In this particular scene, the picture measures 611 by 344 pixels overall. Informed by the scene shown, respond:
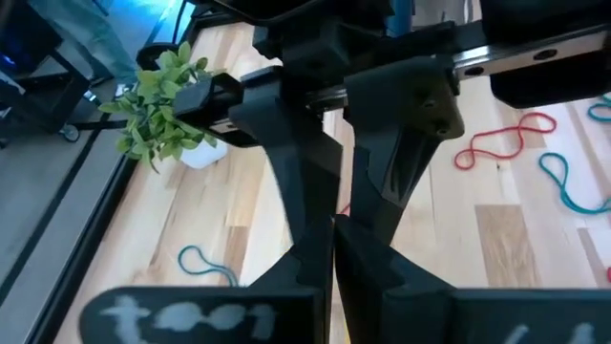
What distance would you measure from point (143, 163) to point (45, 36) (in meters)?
2.26

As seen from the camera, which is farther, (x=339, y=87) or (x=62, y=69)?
(x=62, y=69)

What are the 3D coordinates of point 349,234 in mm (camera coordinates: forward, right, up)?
(87, 12, -17)

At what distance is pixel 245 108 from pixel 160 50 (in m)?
0.60

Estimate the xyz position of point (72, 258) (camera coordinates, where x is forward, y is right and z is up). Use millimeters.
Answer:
(416, -320, -113)

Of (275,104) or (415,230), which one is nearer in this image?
(275,104)

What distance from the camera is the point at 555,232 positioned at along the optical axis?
0.31 meters

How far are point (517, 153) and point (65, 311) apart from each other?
593 millimetres

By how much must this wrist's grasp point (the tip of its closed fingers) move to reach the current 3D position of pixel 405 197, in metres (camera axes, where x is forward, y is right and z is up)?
(0.014, 0.029, 0.010)

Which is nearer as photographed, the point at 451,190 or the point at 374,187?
the point at 374,187

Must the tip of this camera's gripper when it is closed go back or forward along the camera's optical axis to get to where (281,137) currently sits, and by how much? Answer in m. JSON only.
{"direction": "forward", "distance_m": 0.018}

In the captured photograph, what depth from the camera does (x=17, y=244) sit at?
5.388ft

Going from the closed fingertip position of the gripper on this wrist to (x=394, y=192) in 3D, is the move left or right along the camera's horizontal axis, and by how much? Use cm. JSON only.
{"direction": "right", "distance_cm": 2.2}

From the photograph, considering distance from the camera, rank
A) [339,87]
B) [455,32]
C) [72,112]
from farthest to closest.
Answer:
[72,112], [339,87], [455,32]

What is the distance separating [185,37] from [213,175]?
14.86 inches

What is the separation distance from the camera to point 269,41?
0.13 meters

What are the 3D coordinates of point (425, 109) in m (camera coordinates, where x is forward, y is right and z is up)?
(0.109, 0.042, 0.023)

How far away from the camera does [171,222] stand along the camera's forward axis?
42.8 centimetres

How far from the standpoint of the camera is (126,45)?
2.61 m

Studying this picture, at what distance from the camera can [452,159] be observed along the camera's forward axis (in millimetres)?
382

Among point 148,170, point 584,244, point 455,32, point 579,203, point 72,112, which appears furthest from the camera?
point 72,112

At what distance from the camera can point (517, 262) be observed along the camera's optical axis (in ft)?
1.00

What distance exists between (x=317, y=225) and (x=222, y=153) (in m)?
0.40

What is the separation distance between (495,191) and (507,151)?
0.194 feet

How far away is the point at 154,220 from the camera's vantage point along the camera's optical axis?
0.44 m

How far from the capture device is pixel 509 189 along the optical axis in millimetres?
345

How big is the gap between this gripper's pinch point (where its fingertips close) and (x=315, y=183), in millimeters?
28
